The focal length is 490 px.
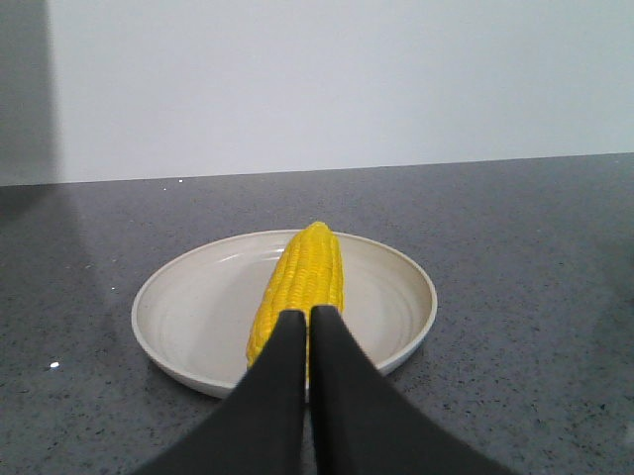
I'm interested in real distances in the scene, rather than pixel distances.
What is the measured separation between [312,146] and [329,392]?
2.034 feet

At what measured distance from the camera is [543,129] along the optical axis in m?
0.705

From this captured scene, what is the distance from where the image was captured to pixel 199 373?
0.271m

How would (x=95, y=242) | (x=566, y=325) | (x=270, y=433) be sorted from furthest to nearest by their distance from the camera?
1. (x=95, y=242)
2. (x=566, y=325)
3. (x=270, y=433)

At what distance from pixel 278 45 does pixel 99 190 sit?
29.0 cm

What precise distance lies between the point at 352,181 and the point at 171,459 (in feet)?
1.876

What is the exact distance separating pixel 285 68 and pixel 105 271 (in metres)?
0.366

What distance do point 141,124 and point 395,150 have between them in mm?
351

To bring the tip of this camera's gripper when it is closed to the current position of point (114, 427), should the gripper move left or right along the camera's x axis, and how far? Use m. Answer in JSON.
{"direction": "left", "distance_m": 0.097}

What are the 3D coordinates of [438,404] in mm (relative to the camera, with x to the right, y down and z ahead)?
(69, 100, 258)

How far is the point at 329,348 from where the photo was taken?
0.307ft

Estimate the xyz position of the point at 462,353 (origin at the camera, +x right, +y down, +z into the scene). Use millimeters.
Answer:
(94, 84, 296)

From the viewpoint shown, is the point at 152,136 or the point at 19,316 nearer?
the point at 19,316

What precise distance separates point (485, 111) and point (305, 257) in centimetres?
47.7

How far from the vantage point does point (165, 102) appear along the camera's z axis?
2.129 feet

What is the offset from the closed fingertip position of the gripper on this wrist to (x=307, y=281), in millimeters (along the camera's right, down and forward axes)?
(0, 11, 173)

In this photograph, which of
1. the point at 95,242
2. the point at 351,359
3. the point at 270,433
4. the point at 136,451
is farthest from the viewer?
the point at 95,242

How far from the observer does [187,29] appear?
620 mm

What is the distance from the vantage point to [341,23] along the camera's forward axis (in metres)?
0.633

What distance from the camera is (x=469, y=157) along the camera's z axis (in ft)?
2.324

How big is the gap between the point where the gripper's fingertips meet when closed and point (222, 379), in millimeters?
164

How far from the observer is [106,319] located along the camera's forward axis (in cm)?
34.0

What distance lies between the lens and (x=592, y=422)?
245 mm

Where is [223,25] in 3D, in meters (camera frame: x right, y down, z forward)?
(-0.105, -0.238, 0.622)

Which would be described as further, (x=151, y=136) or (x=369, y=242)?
(x=151, y=136)

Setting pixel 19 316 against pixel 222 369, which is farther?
pixel 19 316

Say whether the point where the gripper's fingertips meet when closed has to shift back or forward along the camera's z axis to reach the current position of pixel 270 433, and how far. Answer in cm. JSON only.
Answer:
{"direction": "back", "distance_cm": 5.3}
